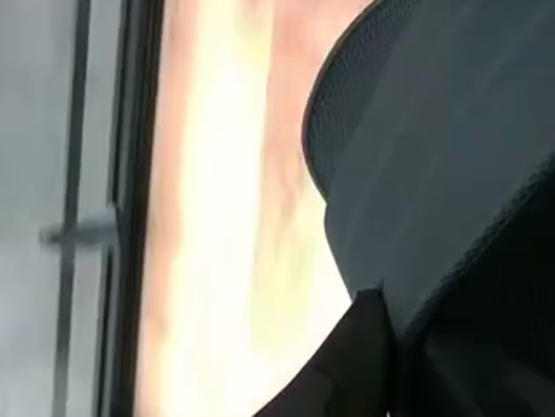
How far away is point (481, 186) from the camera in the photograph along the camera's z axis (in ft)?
0.289

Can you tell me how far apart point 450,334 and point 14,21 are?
7.874 feet

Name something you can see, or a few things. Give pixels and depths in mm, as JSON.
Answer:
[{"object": "black slide", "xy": [377, 310], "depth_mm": 93}]

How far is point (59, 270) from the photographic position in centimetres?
199.1

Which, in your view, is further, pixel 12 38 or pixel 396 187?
pixel 12 38

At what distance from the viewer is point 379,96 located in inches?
5.08

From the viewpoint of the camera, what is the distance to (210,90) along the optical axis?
1.173ft

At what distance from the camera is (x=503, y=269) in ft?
0.352

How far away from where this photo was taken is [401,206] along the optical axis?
0.347 ft

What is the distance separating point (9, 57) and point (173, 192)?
2.098 meters

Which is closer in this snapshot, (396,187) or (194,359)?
(396,187)

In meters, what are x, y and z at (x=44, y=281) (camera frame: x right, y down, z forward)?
(-0.808, 0.256, 2.050)

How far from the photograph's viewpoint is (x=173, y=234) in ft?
1.232

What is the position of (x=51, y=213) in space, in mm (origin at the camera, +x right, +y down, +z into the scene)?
(-770, 20, 2019)

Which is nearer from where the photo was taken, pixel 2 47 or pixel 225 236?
pixel 225 236

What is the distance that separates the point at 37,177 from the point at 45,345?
23.20 inches

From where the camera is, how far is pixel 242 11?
342mm

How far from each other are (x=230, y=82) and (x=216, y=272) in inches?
4.59
